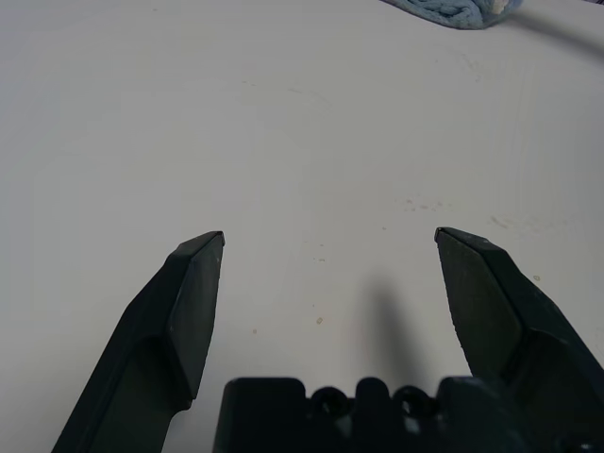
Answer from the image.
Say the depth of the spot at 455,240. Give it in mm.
116
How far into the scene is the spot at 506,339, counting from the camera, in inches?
3.4
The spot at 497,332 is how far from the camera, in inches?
3.5
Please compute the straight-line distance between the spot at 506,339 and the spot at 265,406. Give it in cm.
5.9
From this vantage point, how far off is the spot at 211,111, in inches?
9.7
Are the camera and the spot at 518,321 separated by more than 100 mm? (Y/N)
N.
